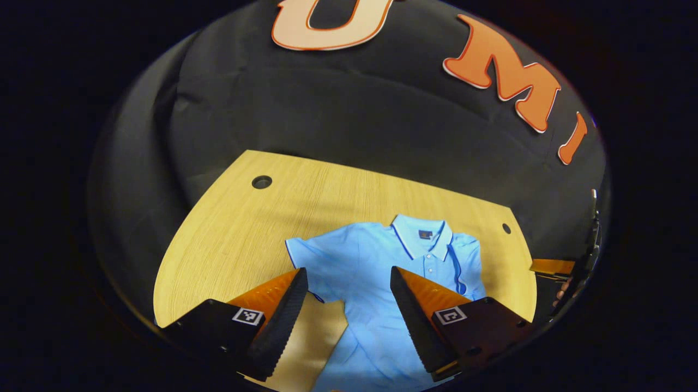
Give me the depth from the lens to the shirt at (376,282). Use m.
The camera is 0.277m from the shirt at (376,282).
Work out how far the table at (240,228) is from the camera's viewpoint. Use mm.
311mm from the camera.
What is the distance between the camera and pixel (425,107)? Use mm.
Approximately 312mm.
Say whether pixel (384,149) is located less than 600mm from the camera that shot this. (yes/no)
yes
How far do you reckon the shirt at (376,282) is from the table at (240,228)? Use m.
My estimate is 0.296m.
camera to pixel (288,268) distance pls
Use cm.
Depth: 27.6cm.
